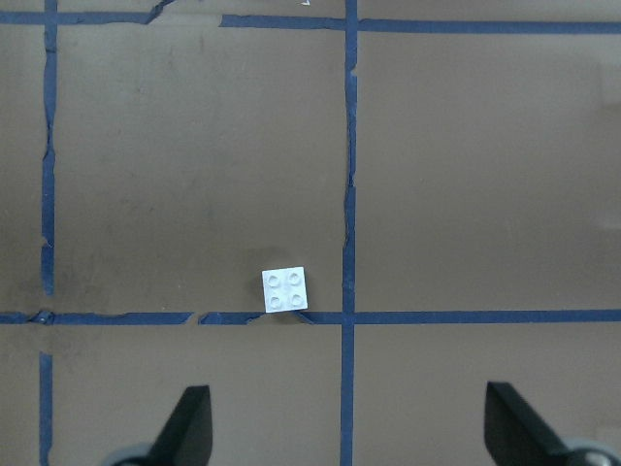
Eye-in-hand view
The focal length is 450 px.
1. Verify: TCP axis passes within 5 cm of the block located at x=283, y=283. Write 1 for yes and 0 for no.
1
2. How far does the hand need to go straight ahead to be even with the block located at x=283, y=283? Use cm. Tell me briefly.
17.8 cm in the pointing direction.
